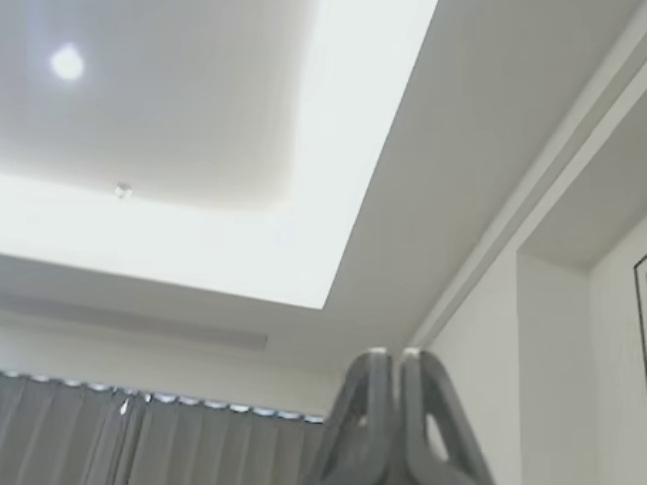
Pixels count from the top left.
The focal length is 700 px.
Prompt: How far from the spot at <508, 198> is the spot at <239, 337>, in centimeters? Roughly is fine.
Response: Roughly 191 cm.

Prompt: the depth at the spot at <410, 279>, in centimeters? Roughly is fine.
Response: Somewhere near 312 cm.

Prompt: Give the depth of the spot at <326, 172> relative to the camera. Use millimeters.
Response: Looks like 2664 mm.

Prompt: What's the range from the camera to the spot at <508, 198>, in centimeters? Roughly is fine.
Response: I'd say 253 cm.

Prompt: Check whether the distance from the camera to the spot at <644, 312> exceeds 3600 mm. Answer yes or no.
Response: No.

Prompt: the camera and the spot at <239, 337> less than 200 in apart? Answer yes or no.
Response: Yes.

